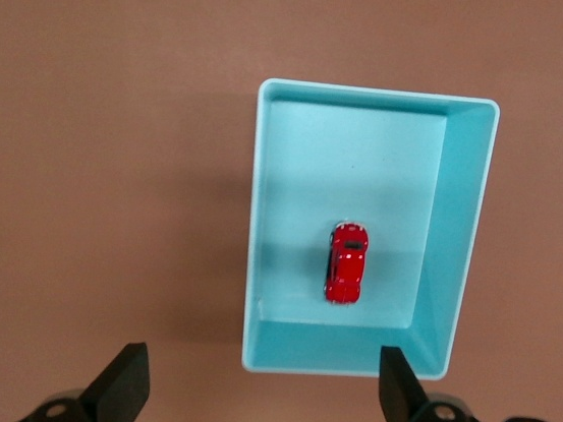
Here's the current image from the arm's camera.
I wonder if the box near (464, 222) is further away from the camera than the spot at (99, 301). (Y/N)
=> N.
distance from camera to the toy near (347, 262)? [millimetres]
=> 461 millimetres.
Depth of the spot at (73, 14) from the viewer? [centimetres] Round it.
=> 45 centimetres.
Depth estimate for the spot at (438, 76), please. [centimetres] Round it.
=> 47 centimetres.
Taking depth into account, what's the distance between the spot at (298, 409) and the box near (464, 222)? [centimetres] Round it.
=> 36 centimetres.
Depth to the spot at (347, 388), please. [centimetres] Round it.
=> 57 centimetres.
